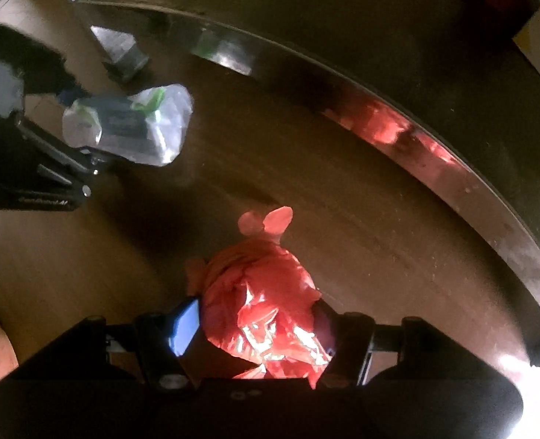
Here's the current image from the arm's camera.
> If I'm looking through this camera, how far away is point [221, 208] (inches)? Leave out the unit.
7.3
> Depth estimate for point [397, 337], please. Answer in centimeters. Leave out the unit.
8.0
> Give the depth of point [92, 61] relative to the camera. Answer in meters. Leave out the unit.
0.211
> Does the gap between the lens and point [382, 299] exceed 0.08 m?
Yes
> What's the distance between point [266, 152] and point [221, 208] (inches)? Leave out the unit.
2.0
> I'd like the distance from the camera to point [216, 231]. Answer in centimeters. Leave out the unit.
18.2
